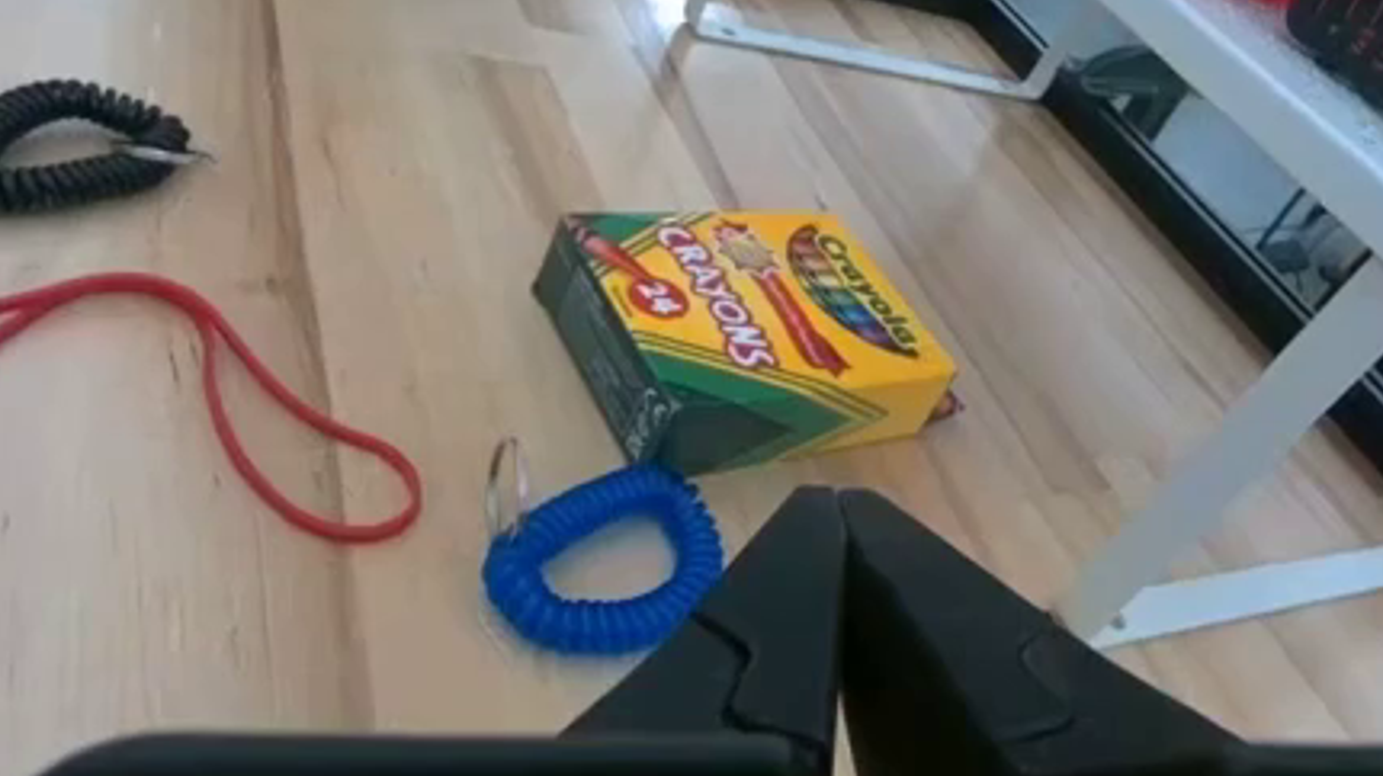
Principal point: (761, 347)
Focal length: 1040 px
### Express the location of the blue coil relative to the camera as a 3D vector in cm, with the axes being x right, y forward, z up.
[-3.7, 21.2, -5.5]

